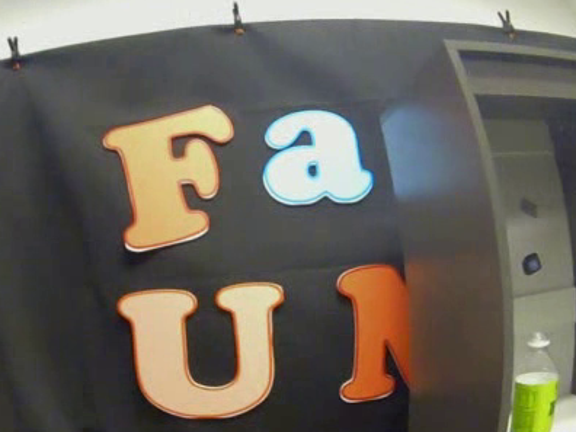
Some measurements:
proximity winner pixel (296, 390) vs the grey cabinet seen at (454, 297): the grey cabinet seen at (454, 297)
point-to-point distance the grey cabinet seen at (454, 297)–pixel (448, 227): 11 cm
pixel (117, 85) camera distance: 100 cm
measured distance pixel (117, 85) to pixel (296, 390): 87 cm
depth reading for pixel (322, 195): 99 cm
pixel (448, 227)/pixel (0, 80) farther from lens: pixel (0, 80)
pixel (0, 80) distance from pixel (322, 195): 82 cm
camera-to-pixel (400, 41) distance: 113 cm
